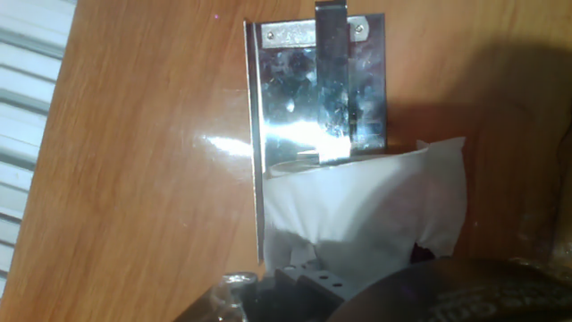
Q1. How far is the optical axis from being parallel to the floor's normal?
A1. 10°

